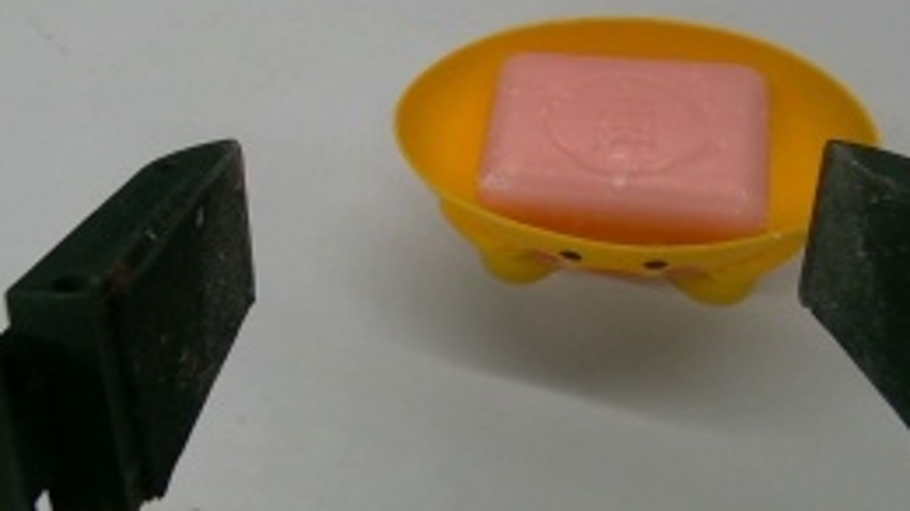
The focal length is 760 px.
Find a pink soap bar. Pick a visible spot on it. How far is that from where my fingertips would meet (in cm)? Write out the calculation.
Where the fingertips would meet: at (523, 215), depth ≈ 11.2 cm
Pink soap bar: at (628, 138), depth ≈ 20.3 cm
Forward = object depth - fingertip depth = 20.3 - 11.2 = 9.1 cm
Right of the fingertips ≈ 3.5 cm
Down from the fingertips ≈ -1.4 cm
Straight-line distance = √(forward² + right² + down²) = √(9.1² + 3.5² + (-1.4)²) = 9.8 cm
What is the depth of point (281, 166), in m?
0.285
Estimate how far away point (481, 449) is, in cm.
21.8
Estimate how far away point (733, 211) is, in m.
0.191
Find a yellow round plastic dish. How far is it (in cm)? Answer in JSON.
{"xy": [817, 113], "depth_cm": 21.0}
